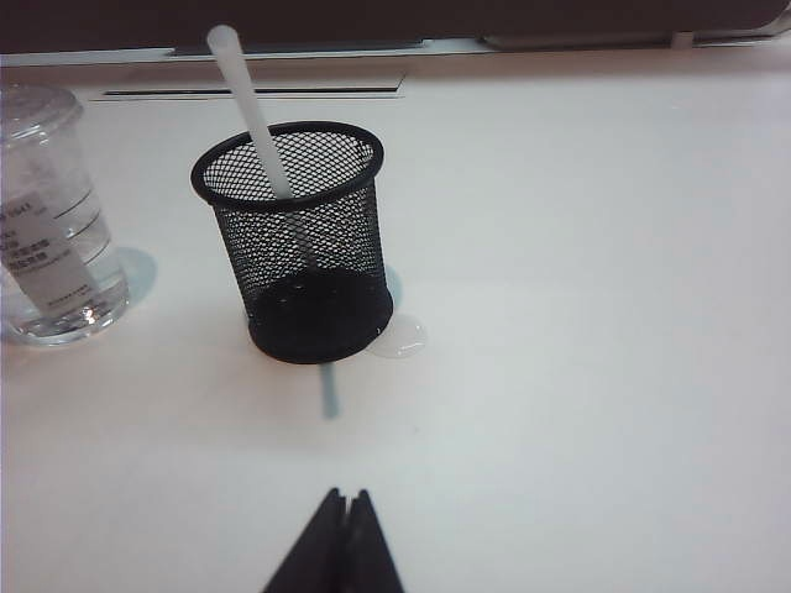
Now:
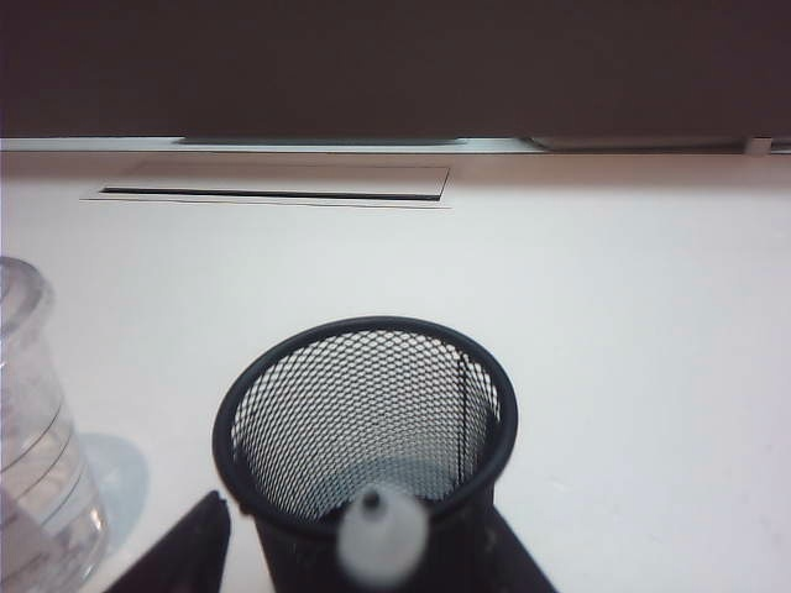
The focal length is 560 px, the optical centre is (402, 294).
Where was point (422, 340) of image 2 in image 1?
[334, 136]
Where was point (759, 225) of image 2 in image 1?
[660, 100]
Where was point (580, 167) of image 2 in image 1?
[524, 62]
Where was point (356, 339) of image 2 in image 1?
[290, 138]
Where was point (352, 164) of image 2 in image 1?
[324, 66]
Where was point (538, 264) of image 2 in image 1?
[468, 134]
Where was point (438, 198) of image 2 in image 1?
[395, 90]
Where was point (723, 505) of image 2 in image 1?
[559, 268]
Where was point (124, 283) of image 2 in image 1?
[128, 158]
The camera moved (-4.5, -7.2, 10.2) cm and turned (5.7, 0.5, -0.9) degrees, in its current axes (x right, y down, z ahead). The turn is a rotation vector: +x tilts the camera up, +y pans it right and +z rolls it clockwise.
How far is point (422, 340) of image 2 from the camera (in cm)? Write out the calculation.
Same point in image 1: (334, 136)
Lens distortion: small
Without the rotation = (334, 136) rotated by (-5.7, -0.5, 0.9) degrees = (333, 194)
Parallax in y = 194 - 340 = -146 px
Pixels from centre = 194 - 294 = -100 px
Depth = (focal length * move down - pixels from centre * move ahead) / parallax = (560 * (-7.2) - (-100) * 10.2) / (-146) = (-4032 - (-1020)) / (-146) = -3012 / (-146) = 20.6 cm
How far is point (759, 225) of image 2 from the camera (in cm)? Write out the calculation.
Same point in image 1: (660, 100)
Lens distortion: small
Without the rotation = (660, 100) rotated by (-5.7, -0.5, 0.9) degrees = (649, 165)
Parallax in x = 649 - 759 = -110 px
Pixels from centre = 649 - 402 = 247 px
Depth = (focal length * move right - pixels from centre * move ahead) / parallax = (560 * (-4.5) - 247 * 10.2) / (-110) = (-2520 - 2519.4) / (-110) = -5039.4 / (-110) = 45.8 cm
